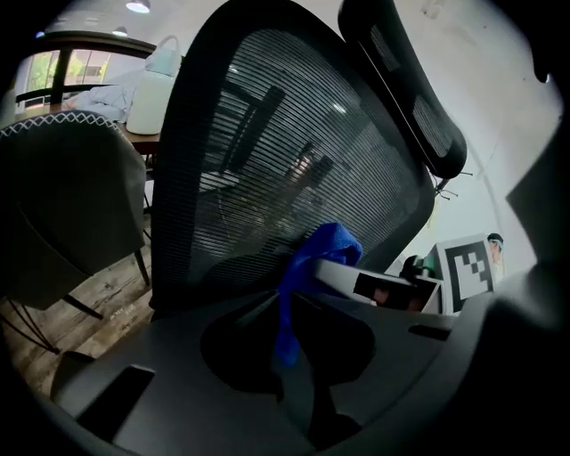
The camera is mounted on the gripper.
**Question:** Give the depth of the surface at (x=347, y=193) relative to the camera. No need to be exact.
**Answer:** 187 mm.

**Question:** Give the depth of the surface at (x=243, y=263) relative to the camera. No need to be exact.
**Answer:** 179 mm.

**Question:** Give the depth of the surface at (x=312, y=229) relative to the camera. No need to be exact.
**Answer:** 193 mm.

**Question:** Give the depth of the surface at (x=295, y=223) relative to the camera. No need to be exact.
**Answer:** 180 mm.

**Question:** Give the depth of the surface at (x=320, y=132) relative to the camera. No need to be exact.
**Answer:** 135 mm.

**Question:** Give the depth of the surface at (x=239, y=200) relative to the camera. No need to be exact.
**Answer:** 143 mm.

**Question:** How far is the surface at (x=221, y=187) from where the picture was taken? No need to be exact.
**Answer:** 130 mm.

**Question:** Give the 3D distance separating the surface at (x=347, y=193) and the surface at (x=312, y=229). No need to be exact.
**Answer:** 76 mm.

